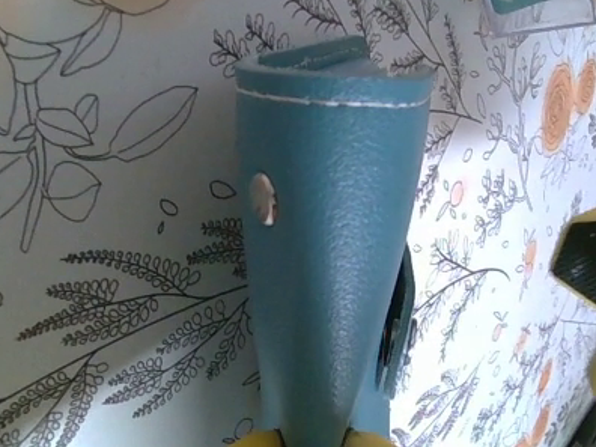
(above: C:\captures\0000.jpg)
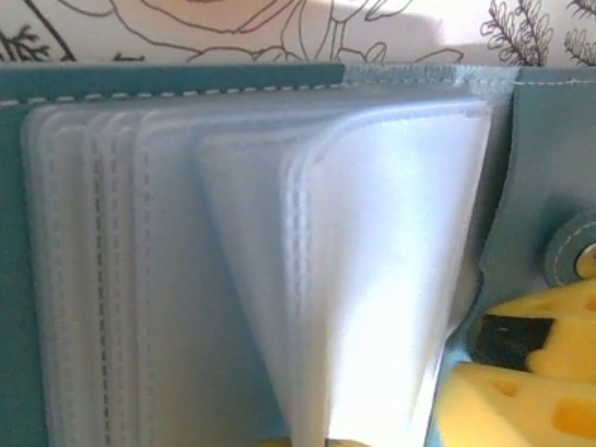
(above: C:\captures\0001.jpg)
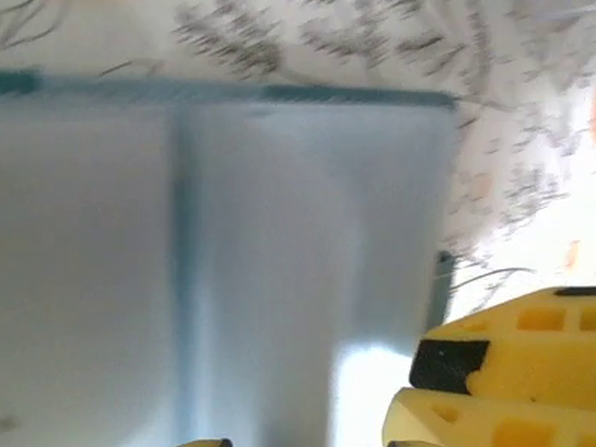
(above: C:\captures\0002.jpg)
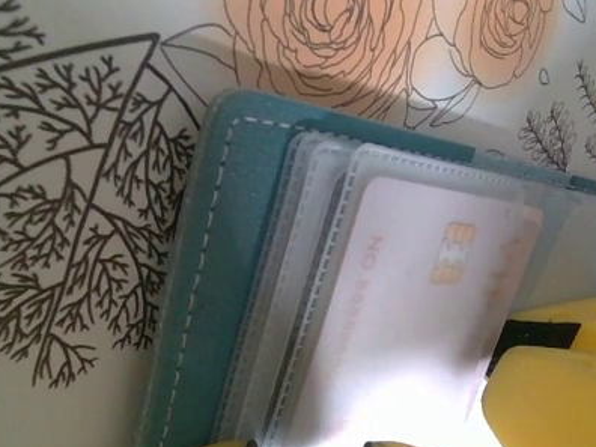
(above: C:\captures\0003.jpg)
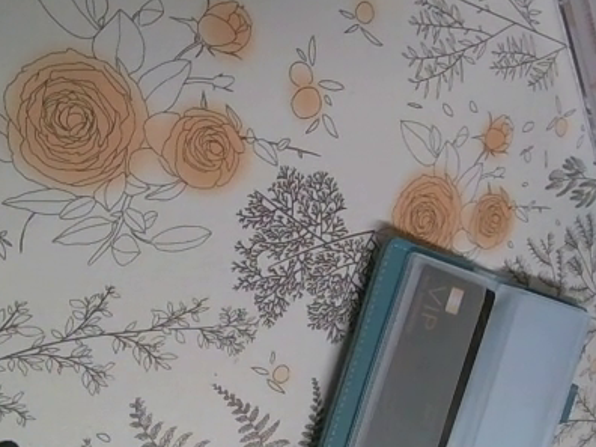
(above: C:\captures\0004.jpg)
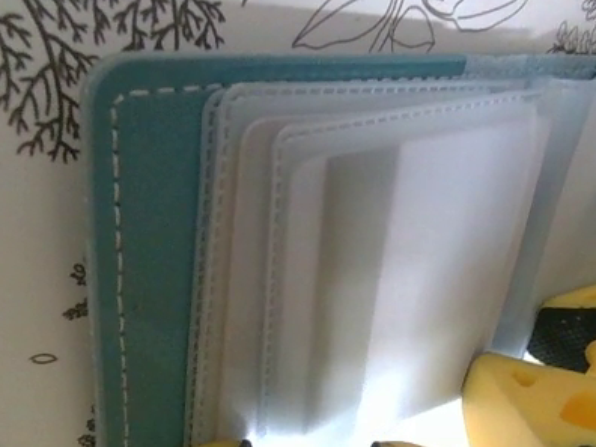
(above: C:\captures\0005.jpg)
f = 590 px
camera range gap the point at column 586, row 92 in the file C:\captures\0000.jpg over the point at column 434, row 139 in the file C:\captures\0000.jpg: 11.1 cm
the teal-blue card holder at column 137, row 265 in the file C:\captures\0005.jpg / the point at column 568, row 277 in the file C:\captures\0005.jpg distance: 10.7 cm
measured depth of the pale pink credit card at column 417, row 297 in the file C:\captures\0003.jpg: 10.2 cm
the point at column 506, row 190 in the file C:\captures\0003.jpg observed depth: 11.0 cm
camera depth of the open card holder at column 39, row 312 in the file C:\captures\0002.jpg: 10.2 cm
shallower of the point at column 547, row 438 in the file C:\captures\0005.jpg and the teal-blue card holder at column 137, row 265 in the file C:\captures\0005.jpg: the teal-blue card holder at column 137, row 265 in the file C:\captures\0005.jpg
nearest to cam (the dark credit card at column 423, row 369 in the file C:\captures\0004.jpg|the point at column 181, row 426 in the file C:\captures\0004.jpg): the point at column 181, row 426 in the file C:\captures\0004.jpg
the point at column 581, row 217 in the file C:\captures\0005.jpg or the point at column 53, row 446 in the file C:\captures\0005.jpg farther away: the point at column 581, row 217 in the file C:\captures\0005.jpg
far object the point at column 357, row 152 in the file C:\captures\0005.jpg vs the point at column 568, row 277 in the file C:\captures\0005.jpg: the point at column 568, row 277 in the file C:\captures\0005.jpg
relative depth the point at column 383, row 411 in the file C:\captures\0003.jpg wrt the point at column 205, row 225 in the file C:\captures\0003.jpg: 3.1 cm
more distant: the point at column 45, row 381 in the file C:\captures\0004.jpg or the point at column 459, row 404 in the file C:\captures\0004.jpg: the point at column 459, row 404 in the file C:\captures\0004.jpg
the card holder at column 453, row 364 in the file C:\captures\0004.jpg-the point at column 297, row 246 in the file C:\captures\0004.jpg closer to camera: the point at column 297, row 246 in the file C:\captures\0004.jpg
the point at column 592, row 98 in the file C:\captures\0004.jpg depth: 29.9 cm
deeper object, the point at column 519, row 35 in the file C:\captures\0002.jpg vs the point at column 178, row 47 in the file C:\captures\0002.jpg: the point at column 519, row 35 in the file C:\captures\0002.jpg
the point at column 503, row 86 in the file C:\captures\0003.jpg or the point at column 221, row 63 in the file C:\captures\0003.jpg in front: the point at column 221, row 63 in the file C:\captures\0003.jpg
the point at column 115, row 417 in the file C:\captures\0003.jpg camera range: 8.7 cm
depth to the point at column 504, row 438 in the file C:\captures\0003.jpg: 10.6 cm
